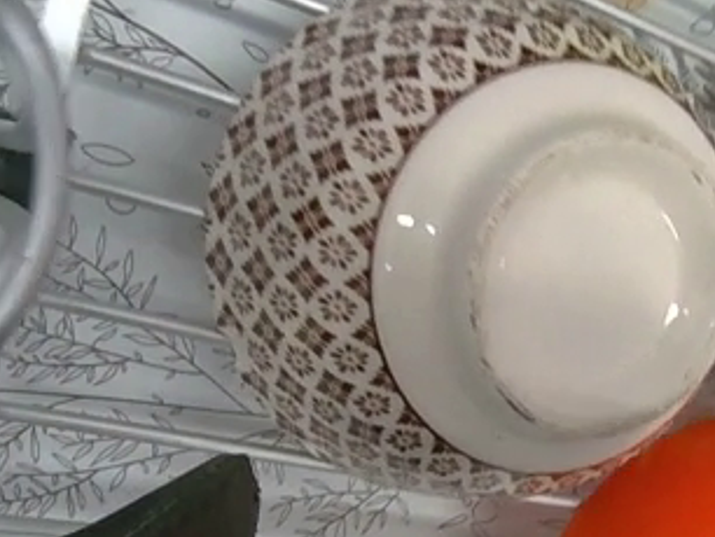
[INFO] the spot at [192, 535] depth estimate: 4.8 in.
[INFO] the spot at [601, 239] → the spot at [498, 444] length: 1.6 in.
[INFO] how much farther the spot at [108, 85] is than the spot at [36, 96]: 2.8 in.
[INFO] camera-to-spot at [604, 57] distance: 6.3 in.
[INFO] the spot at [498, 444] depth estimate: 6.3 in.
